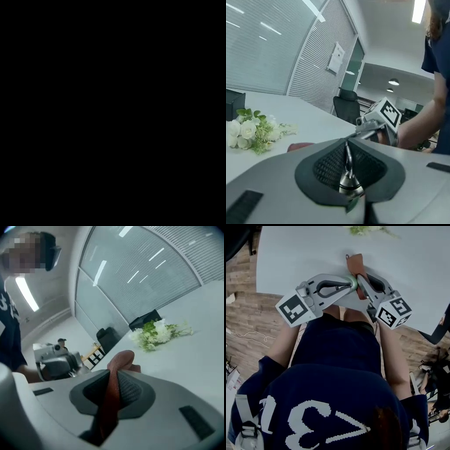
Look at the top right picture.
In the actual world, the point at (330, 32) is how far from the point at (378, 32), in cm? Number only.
248
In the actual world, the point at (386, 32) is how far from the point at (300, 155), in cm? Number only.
372
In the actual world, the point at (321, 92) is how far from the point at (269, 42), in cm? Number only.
100
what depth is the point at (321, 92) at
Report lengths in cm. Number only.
143
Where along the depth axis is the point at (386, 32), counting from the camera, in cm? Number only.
203
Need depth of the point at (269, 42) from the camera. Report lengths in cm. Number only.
52
